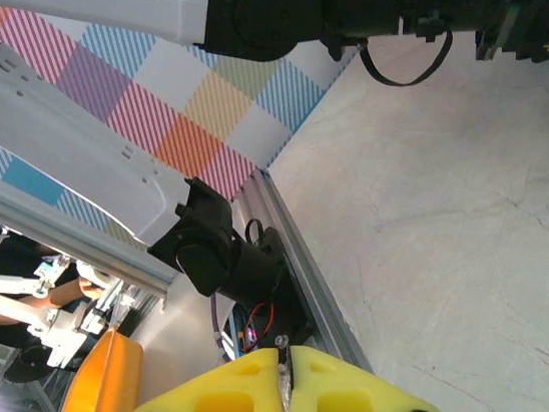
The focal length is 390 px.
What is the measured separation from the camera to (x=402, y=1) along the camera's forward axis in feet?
0.810

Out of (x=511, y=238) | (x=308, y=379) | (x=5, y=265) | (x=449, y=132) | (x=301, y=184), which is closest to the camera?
(x=308, y=379)

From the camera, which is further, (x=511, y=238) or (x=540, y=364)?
(x=511, y=238)

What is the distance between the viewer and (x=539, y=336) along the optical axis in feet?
0.668

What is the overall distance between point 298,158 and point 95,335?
0.938 m

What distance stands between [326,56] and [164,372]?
55.8 cm

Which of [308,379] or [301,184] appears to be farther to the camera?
[301,184]

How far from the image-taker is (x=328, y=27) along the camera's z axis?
259 mm

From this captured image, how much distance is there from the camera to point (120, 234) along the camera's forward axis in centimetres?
70.1

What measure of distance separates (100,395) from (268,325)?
0.306m

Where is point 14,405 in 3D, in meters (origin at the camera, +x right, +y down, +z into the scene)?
(-1.935, 1.485, 2.861)

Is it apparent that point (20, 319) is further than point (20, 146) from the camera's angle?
Yes

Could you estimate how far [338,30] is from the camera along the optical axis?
26.5cm

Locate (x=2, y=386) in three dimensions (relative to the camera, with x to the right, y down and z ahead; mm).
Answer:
(-2042, 1355, 2891)

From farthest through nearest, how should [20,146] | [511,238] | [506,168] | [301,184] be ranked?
[301,184] → [20,146] → [506,168] → [511,238]

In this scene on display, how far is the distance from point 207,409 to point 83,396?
727mm

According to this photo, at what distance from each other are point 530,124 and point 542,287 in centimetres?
12.8

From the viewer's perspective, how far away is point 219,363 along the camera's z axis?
0.451 metres

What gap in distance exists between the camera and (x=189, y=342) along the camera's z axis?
552 millimetres

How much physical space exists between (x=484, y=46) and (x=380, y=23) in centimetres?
7.8

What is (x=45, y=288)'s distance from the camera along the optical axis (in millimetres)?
1135

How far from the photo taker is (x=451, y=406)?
220 mm

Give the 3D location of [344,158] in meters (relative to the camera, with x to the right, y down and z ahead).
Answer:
(0.084, -0.056, 0.475)
